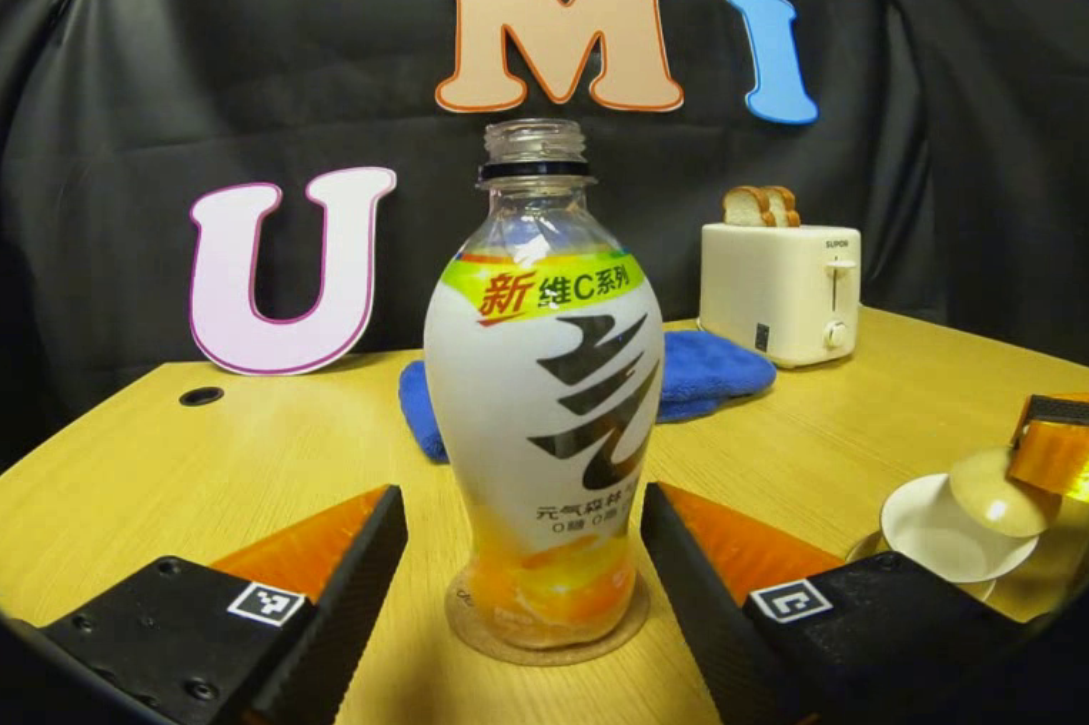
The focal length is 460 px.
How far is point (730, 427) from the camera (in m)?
0.312
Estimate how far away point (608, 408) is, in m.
0.094
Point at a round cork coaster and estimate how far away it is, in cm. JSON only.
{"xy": [458, 607], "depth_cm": 14.2}
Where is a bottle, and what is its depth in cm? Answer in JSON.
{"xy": [541, 318], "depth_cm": 9.0}
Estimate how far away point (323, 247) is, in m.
0.544
